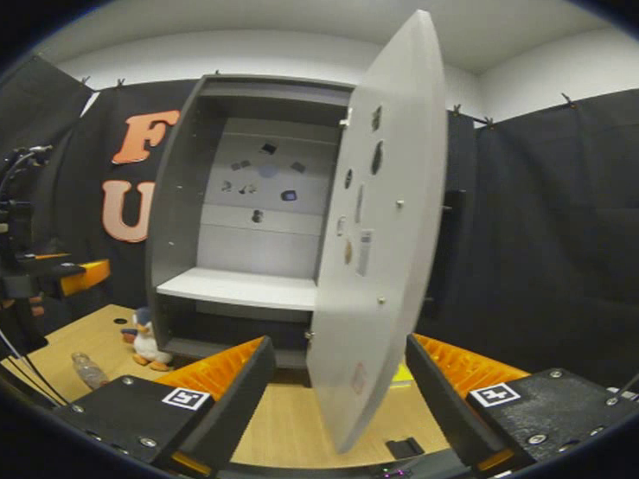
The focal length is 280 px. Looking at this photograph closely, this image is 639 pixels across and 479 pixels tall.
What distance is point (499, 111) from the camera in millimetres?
1503

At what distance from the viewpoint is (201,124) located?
622 mm

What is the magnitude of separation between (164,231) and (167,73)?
1.311 metres

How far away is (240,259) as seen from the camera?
2.845 feet

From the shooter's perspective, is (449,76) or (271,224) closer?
(271,224)

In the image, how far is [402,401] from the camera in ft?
1.848

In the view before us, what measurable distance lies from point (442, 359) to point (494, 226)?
1.174 m

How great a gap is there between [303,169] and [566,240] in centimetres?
95.7

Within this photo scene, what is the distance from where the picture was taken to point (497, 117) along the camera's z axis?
1.521m

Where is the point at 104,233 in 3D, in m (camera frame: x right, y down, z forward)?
(-0.916, -0.048, 0.952)

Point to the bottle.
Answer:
[88,368]

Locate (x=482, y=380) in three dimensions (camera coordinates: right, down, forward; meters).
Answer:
(0.063, 0.060, 0.083)

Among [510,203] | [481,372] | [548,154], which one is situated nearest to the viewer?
[481,372]

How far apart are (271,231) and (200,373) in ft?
2.556

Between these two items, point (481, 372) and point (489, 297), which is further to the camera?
point (489, 297)

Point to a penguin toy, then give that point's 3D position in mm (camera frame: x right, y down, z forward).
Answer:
[149, 345], at (-482, 326, 638)

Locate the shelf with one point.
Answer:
(239,289)

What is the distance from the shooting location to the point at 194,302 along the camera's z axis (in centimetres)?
88.3

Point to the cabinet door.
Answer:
(378,245)

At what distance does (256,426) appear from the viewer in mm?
481

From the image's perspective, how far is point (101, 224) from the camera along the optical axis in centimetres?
94.4
